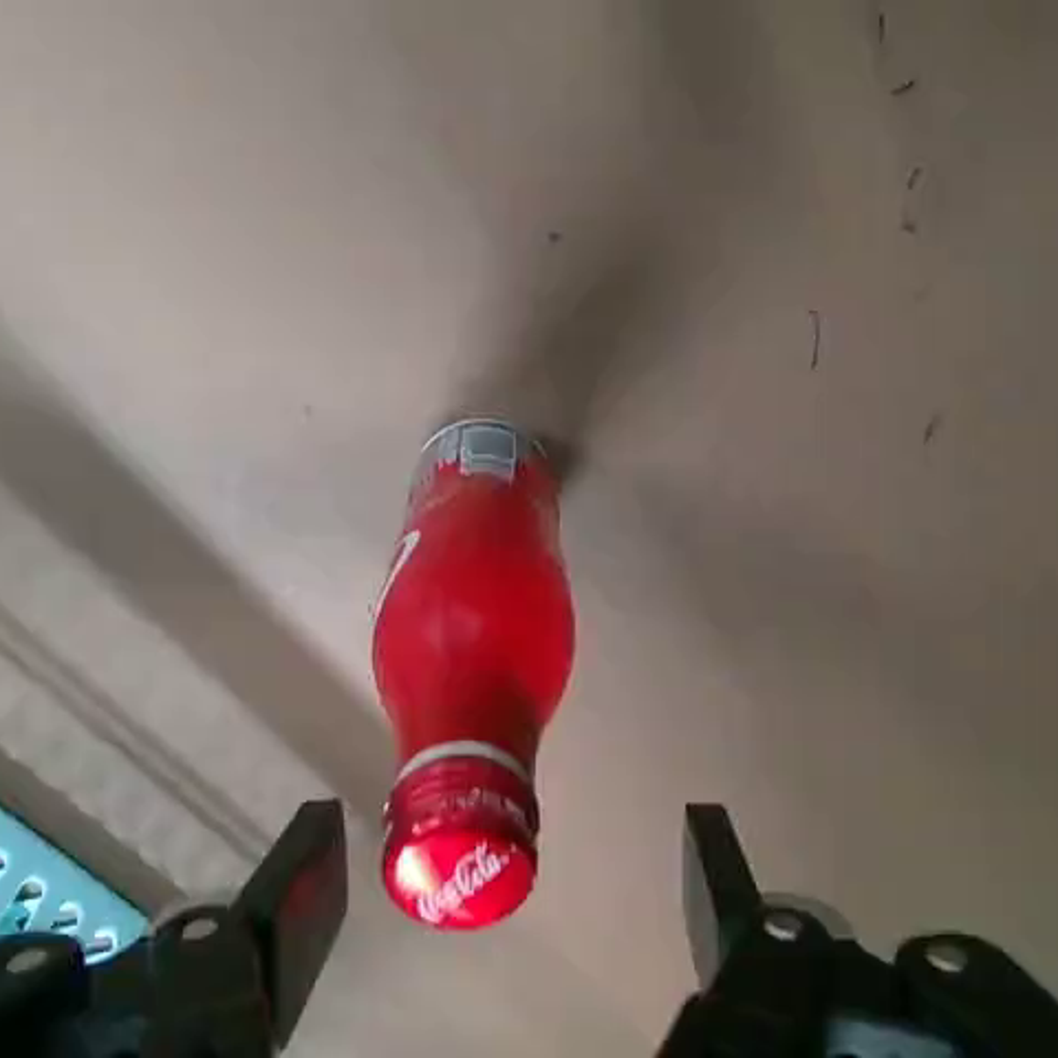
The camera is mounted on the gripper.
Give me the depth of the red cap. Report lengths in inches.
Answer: approx. 5.8 inches
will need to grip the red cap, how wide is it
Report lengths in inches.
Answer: approx. 1.0 inches
